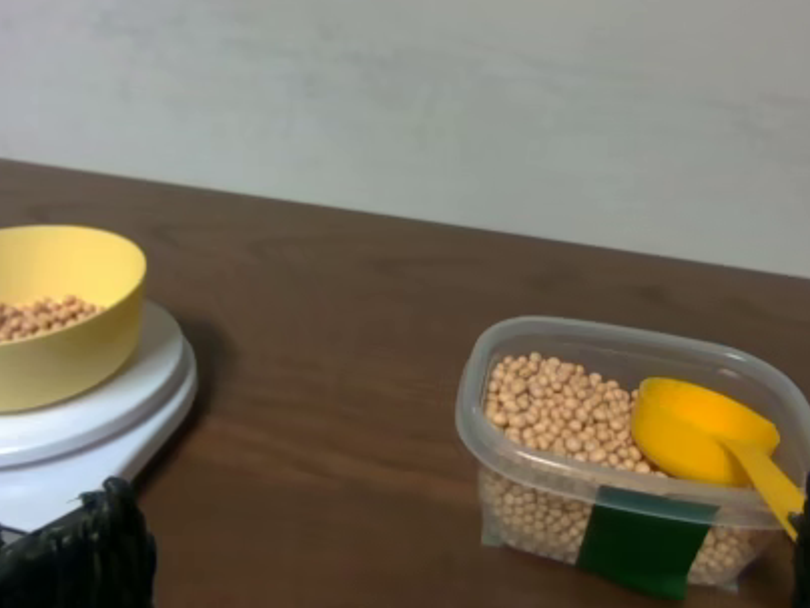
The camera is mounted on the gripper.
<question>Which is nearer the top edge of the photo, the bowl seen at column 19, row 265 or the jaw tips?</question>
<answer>The bowl seen at column 19, row 265 is nearer the top of the photo than the jaw tips.</answer>
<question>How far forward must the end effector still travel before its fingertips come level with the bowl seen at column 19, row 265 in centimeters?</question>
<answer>Something like 25.2 cm.</answer>
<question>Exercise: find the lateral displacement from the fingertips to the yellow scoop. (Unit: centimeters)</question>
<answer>About 10.0 cm to the right.</answer>
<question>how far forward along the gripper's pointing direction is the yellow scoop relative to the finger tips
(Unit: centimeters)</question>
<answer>15.4 cm ahead.</answer>
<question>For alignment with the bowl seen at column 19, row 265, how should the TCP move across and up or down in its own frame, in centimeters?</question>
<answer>Go 23.8 cm to the left and 4.8 cm down.</answer>
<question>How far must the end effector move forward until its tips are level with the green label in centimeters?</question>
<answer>Around 13.5 cm to go.</answer>
